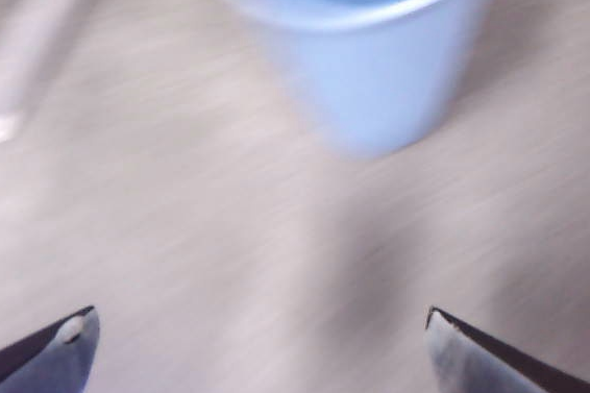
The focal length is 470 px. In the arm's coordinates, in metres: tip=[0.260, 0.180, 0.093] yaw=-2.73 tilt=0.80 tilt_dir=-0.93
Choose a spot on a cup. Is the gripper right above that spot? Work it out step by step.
Cup: pixel (371, 53)
Going straight down, the gripper lands at: (305, 360)
Offset right in the image ~ 0.036 m
Offset up in the image ~ 0.087 m
Image right, in the arm's axes = (cos(yaw), sin(yaw)) = (cos(-2.73), sin(-2.73)) = (-0.916, -0.400)
Image up, in the arm's axes = (-sin(yaw), cos(yaw)) = (0.400, -0.916)
Move = offset right * image right + offset up * image up = 0.036 * (-0.916, -0.400) + 0.087 * (0.400, -0.916) = (0.002, -0.094) m
New position = tip + move = (0.260, 0.180) + (0.002, -0.094) = (0.262, 0.086) m
Length of the move = sqrt(0.002**2 + (-0.094)**2) = 0.094 m
Lined up (within 0.02 m)? 0.094 >= 0.02, so no
